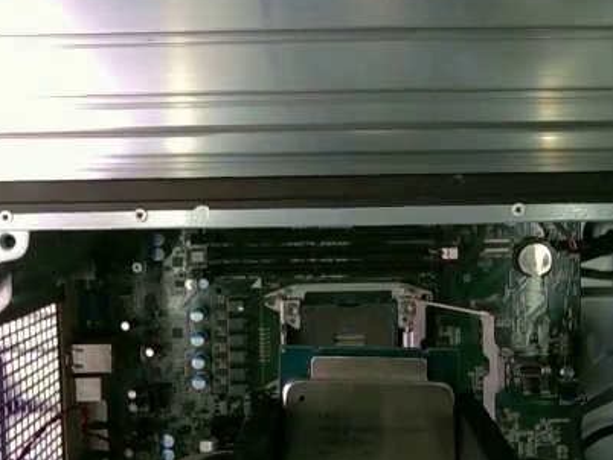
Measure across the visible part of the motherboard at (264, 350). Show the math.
Actual size ≈ 30.4 cm
Edge pixels: (70, 355), (579, 343)
Size in pixels = √((579 - 70)² + (355 - 343)²) = 509 px
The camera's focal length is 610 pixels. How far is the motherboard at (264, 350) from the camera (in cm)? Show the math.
Distance from the camera = focal length × actual size / size in pixels = 610 × 30.4 / 509 = 36.4 cm
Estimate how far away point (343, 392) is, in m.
0.149
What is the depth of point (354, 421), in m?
0.149
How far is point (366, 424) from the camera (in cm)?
14.9
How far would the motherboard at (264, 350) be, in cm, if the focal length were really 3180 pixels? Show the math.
Distance from the camera = focal length × actual size / size in pixels = 3180 × 30.4 / 509 = 189.9 cm
